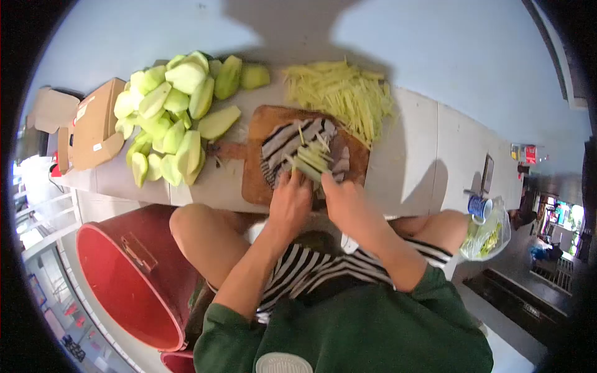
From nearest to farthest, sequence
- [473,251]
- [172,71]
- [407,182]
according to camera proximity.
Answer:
[172,71], [407,182], [473,251]

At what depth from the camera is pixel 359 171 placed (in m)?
0.46

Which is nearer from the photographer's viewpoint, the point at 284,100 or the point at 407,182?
the point at 284,100

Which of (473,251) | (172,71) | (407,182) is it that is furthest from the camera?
(473,251)

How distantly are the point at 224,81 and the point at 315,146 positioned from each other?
0.865 ft

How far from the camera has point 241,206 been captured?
458mm

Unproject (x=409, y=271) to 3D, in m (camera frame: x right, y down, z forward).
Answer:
(0.197, 0.165, 0.301)

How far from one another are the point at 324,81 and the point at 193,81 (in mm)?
299

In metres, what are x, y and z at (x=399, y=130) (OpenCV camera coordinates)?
(0.267, -0.156, 0.483)

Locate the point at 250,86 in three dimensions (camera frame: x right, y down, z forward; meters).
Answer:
(-0.134, -0.239, 0.404)

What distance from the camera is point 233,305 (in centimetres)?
24.9

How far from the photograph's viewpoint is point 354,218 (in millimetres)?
290

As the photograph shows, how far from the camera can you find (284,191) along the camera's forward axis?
12.96 inches

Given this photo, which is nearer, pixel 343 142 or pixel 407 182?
pixel 343 142

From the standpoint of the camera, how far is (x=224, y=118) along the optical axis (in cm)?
40.0

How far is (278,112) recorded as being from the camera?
0.41 meters

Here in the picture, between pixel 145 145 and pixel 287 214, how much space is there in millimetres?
435

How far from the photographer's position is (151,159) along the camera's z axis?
372 mm

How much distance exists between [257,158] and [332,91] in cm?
23.3

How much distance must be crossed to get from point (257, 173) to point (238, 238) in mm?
158

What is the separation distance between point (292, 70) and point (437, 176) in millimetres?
550

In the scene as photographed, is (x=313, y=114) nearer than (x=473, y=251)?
Yes

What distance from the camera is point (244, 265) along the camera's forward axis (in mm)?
293
